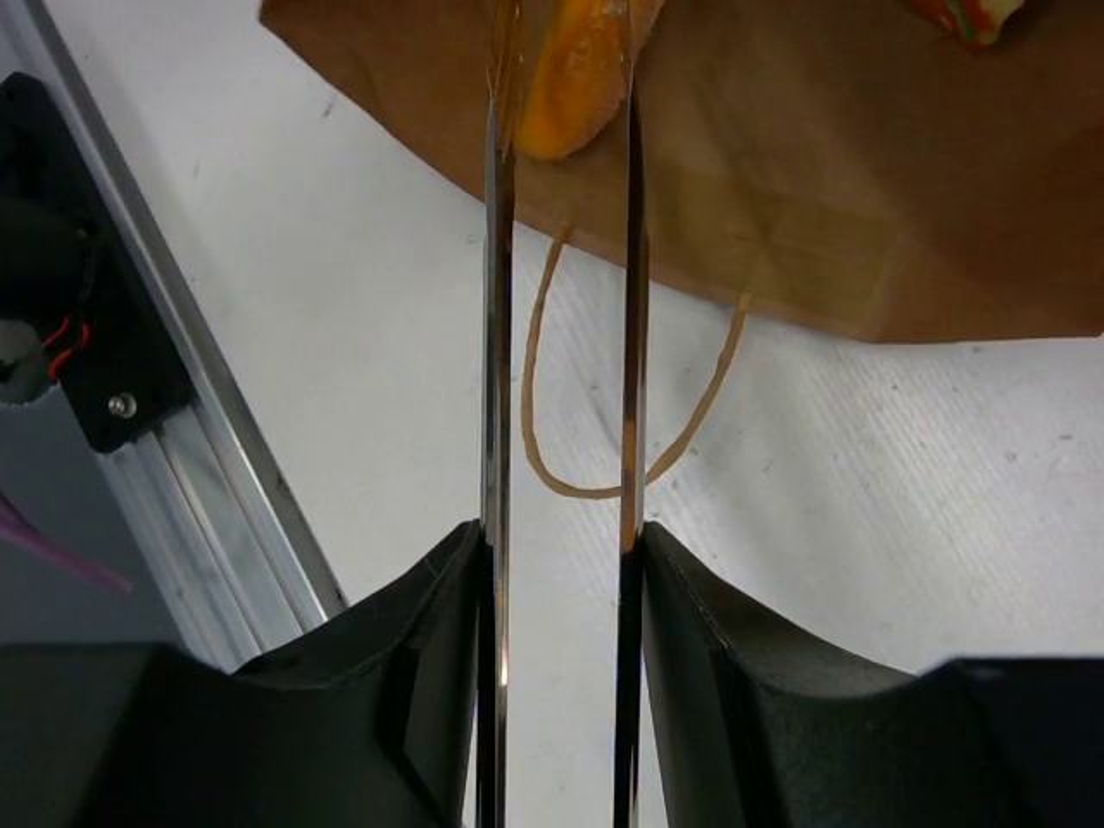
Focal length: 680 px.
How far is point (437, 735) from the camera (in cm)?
8.5
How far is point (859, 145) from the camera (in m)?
0.242
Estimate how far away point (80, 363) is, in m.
0.357
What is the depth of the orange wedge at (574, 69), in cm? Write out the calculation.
Real size ≈ 3.0 cm
Opposite edges: (541, 56), (626, 90)
Size in the image = √((626 − 541)² + (90 − 56)²) = 92 px
Depth = focal length × real size / size in the image = 680 × 3.0 / 92 = 22.2 cm
